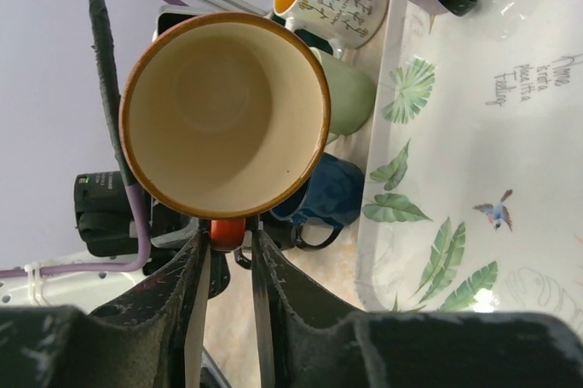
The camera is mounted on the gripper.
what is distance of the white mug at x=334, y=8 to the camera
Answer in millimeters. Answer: roughly 437 millimeters
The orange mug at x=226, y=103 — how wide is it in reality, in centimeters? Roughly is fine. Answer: roughly 7 centimeters
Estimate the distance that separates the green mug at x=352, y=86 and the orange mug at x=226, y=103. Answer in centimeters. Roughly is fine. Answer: roughly 33 centimeters
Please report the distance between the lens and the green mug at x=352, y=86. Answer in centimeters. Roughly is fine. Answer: roughly 43 centimeters
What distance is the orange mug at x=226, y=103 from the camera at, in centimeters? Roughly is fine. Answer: roughly 14 centimeters
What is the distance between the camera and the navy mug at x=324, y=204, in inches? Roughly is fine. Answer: roughly 16 inches
